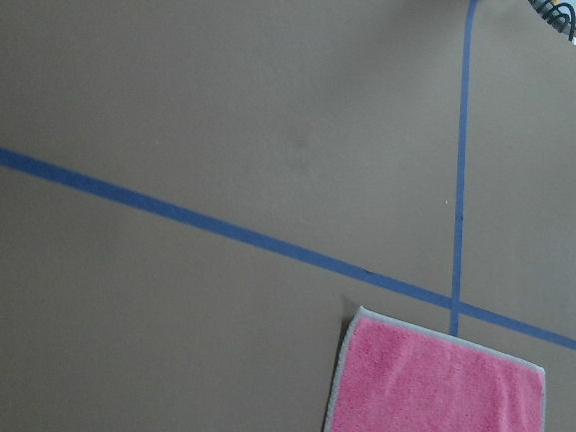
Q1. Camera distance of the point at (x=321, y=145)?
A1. 14.3 inches

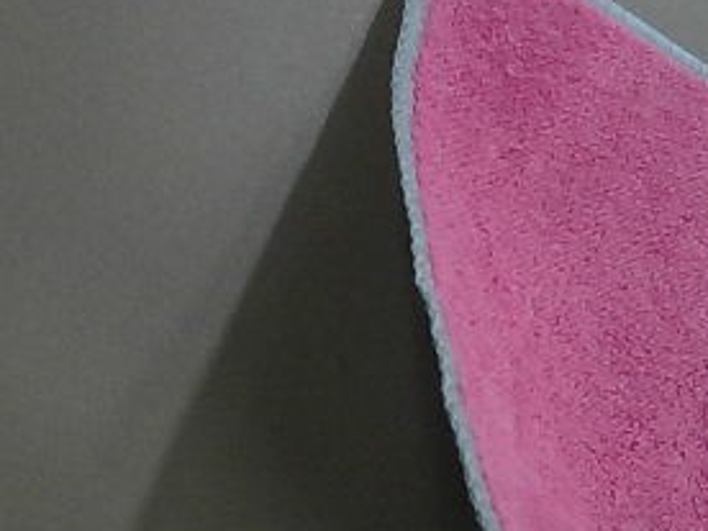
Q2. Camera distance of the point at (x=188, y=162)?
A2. 10.0 inches

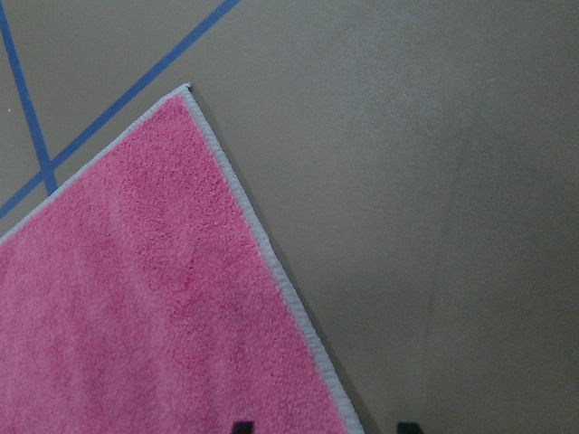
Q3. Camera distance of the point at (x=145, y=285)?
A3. 8.9 inches

